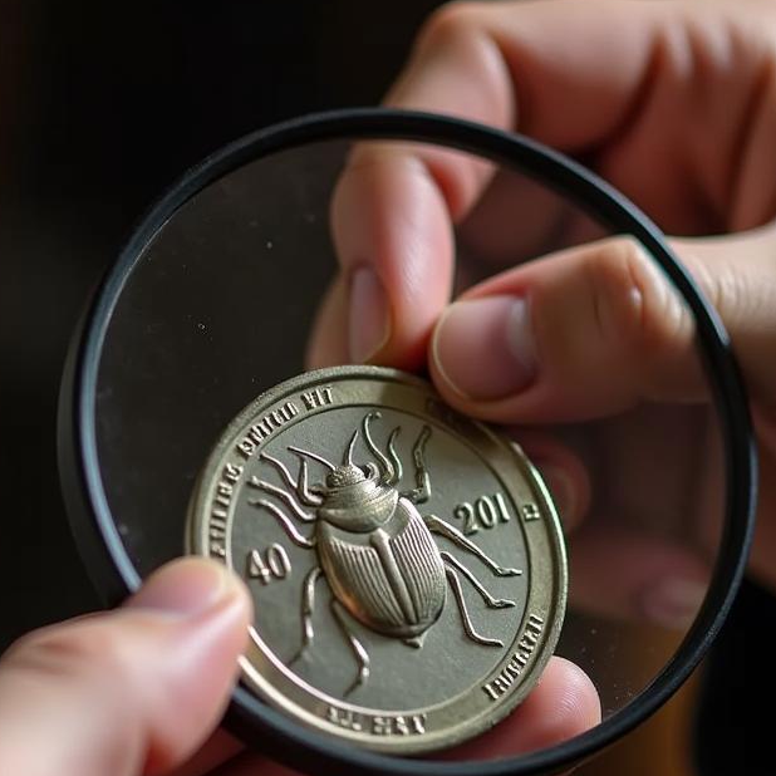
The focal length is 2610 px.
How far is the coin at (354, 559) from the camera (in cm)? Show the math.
Edge pixels: (381, 367), (383, 754)
Physical size ≈ 4.1 cm
Size in pixels = √((383 - 381)² + (754 - 367)²) = 387 px
Depth = focal length × physical size / size in pixels = 2610 × 4.1 / 387 = 27.7 cm
